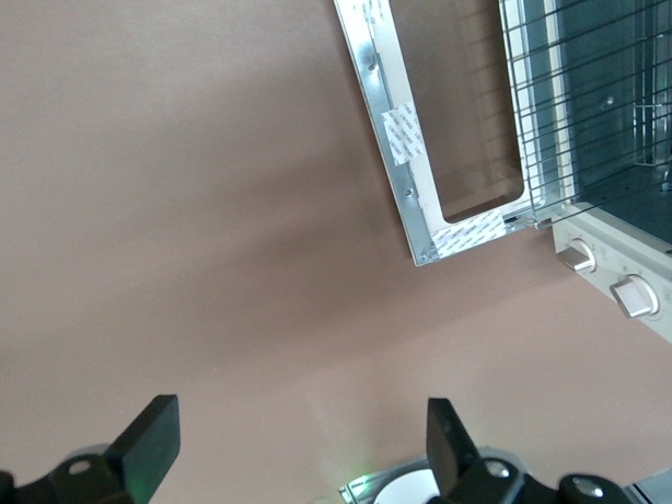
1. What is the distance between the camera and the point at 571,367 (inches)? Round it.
24 in.
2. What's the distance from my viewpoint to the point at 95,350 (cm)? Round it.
46 cm.
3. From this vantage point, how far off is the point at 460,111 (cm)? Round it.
42 cm.
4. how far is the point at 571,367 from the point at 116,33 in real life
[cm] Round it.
68 cm.
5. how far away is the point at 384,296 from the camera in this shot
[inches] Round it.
20 in.
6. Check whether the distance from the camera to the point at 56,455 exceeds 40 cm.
Yes.
